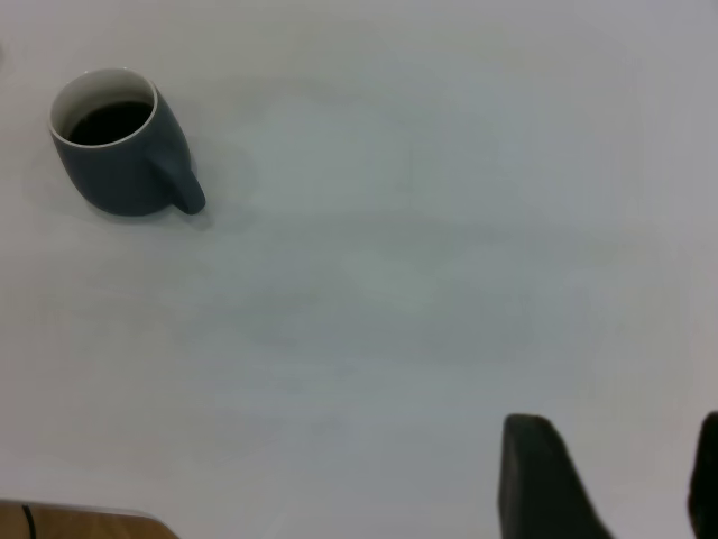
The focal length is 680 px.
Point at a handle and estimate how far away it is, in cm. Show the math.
Pixel: (175, 173)
Edges: (160, 148), (198, 212)
Span in pixels = √((198 − 160)² + (212 − 148)²) = 74 px
Real span ≈ 6.3 cm
Distance = focal length × real span / span in pixels = 680 × 6.3 / 74 = 57.9 cm
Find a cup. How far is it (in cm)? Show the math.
Pixel: (132, 179)
Edges: (89, 71), (151, 212)
Span in pixels = √((151 − 89)² + (212 − 71)²) = 154 px
Real span ≈ 12.1 cm
Distance = focal length × real span / span in pixels = 680 × 12.1 / 154 = 53.4 cm
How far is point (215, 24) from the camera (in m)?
0.70
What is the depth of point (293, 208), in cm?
58.8
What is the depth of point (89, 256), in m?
0.56
